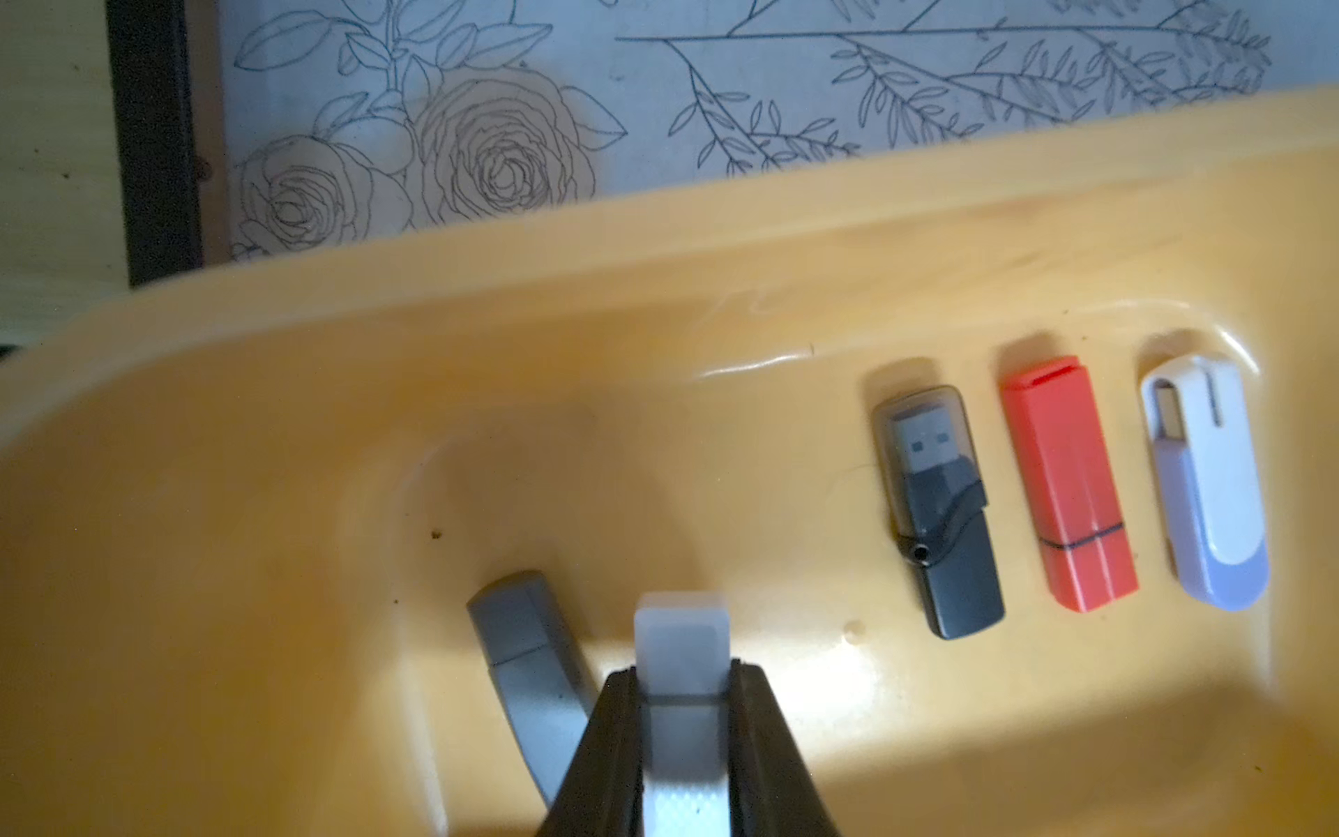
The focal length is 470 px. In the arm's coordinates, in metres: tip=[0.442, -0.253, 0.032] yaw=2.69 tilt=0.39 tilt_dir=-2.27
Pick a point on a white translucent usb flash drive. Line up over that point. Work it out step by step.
White translucent usb flash drive: pixel (681, 637)
Spot straight below the gripper: (673, 683)
Error right in the picture ≈ 0.000 m
Error up in the picture ≈ 0.013 m
Picture right, in the arm's axes = (cos(yaw), sin(yaw)) = (cos(2.69), sin(2.69)) = (-0.900, 0.436)
Picture up, in the arm's axes = (-sin(yaw), cos(yaw)) = (-0.436, -0.900)
Move = error right · picture right + error up · picture up = 0.000 · (-0.900, 0.436) + 0.013 · (-0.436, -0.900) = (-0.006, -0.012) m
New position = tip + move = (0.442, -0.253) + (-0.006, -0.012) = (0.436, -0.265) m
Length of the move = √((-0.006)² + (-0.012)²) = 0.013 m
Lined up before moving (within 0.02 m)? 0.013 < 0.02, so yes
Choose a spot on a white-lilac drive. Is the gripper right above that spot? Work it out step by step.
White-lilac drive: pixel (1207, 478)
Spot straight below the gripper: (673, 683)
Error right in the picture ≈ 0.120 m
Error up in the picture ≈ 0.036 m
Picture right, in the arm's axes = (cos(yaw), sin(yaw)) = (cos(2.69), sin(2.69)) = (-0.900, 0.436)
Picture up, in the arm's axes = (-sin(yaw), cos(yaw)) = (-0.436, -0.900)
Move = error right · picture right + error up · picture up = 0.120 · (-0.900, 0.436) + 0.036 · (-0.436, -0.900) = (-0.124, 0.020) m
New position = tip + move = (0.442, -0.253) + (-0.124, 0.020) = (0.318, -0.233) m
Length of the move = √((-0.124)² + 0.020²) = 0.126 m
Lined up (within 0.02 m)? 0.126 ≥ 0.02, so no
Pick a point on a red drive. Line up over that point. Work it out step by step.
Red drive: pixel (1066, 487)
Spot straight below the gripper: (673, 683)
Error right in the picture ≈ 0.088 m
Error up in the picture ≈ 0.035 m
Picture right, in the arm's axes = (cos(yaw), sin(yaw)) = (cos(2.69), sin(2.69)) = (-0.900, 0.436)
Picture up, in the arm's axes = (-sin(yaw), cos(yaw)) = (-0.436, -0.900)
Move = error right · picture right + error up · picture up = 0.088 · (-0.900, 0.436) + 0.035 · (-0.436, -0.900) = (-0.094, 0.007) m
New position = tip + move = (0.442, -0.253) + (-0.094, 0.007) = (0.348, -0.246) m
Length of the move = √((-0.094)² + 0.007²) = 0.094 m
Lined up before moving (within 0.02 m)? 0.094 ≥ 0.02, so no
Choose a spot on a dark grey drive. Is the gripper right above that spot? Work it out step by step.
Dark grey drive: pixel (943, 521)
Spot straight below the gripper: (673, 683)
Error right in the picture ≈ 0.060 m
Error up in the picture ≈ 0.028 m
Picture right, in the arm's axes = (cos(yaw), sin(yaw)) = (cos(2.69), sin(2.69)) = (-0.900, 0.436)
Picture up, in the arm's axes = (-sin(yaw), cos(yaw)) = (-0.436, -0.900)
Move = error right · picture right + error up · picture up = 0.060 · (-0.900, 0.436) + 0.028 · (-0.436, -0.900) = (-0.066, 0.001) m
New position = tip + move = (0.442, -0.253) + (-0.066, 0.001) = (0.376, -0.252) m
Length of the move = √((-0.066)² + 0.001²) = 0.066 m
Lined up (within 0.02 m)? 0.066 ≥ 0.02, so no
